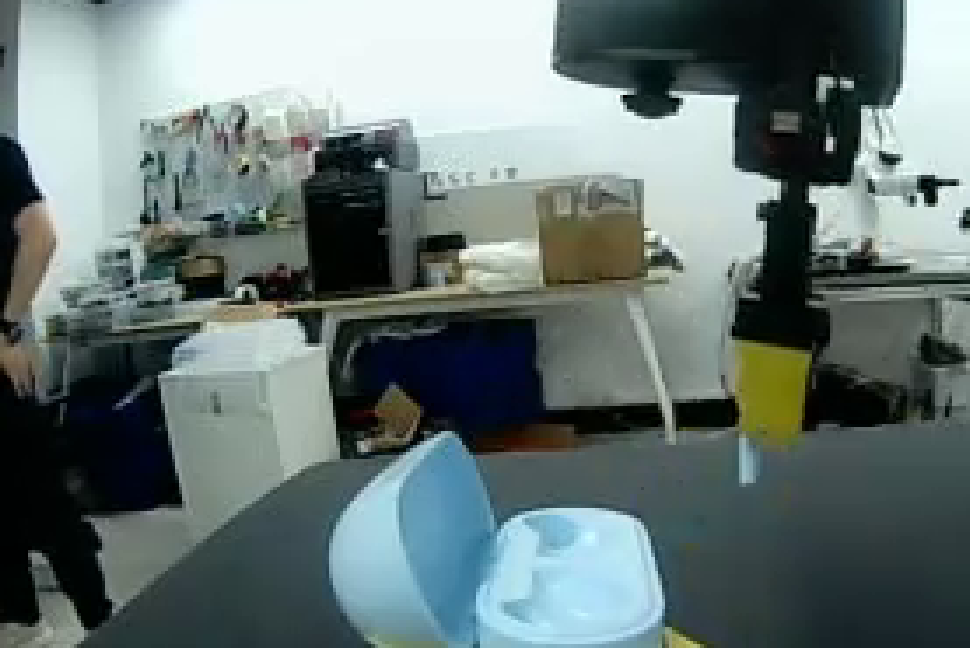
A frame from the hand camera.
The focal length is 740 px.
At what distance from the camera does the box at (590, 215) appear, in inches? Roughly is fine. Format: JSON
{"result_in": 94}
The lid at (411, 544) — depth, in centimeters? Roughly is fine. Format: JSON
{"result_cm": 10}
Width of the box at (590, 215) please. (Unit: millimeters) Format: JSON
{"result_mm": 333}
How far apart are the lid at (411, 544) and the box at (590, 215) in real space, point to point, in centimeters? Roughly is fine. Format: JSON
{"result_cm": 234}
